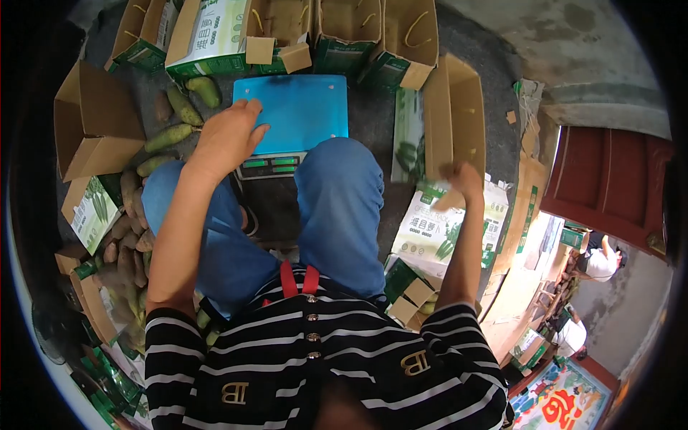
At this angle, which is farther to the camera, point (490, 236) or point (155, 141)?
point (490, 236)

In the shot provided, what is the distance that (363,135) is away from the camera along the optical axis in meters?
0.702

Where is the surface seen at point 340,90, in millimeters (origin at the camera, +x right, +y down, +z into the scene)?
(-6, -342, 562)

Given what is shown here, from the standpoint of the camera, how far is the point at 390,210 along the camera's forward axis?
2.583 ft

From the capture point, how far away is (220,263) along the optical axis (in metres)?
0.312

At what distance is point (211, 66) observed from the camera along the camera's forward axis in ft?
1.531

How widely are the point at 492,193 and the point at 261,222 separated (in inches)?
40.02

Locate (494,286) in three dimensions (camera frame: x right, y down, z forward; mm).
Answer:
(946, 475, 1076)

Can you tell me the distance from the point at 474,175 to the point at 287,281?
42.2 centimetres

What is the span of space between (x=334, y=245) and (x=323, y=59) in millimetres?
496

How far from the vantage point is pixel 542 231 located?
113.6 cm

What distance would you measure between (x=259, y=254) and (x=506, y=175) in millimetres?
1156

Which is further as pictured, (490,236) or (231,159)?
(490,236)

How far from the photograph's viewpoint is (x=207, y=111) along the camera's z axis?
570 mm

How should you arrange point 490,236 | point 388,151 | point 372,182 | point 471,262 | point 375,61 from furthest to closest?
point 490,236 > point 388,151 > point 375,61 > point 471,262 > point 372,182

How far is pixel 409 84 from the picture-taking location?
0.491 meters

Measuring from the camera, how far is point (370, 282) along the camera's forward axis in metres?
0.421

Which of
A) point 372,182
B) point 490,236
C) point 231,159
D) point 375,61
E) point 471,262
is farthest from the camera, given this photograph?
point 490,236

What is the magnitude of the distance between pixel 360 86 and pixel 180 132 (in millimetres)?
603

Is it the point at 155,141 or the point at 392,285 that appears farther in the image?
the point at 392,285

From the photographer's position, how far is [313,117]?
22.59 inches

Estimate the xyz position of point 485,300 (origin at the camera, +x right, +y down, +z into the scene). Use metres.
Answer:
(0.898, 0.569, 1.094)

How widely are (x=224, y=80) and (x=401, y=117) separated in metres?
0.596
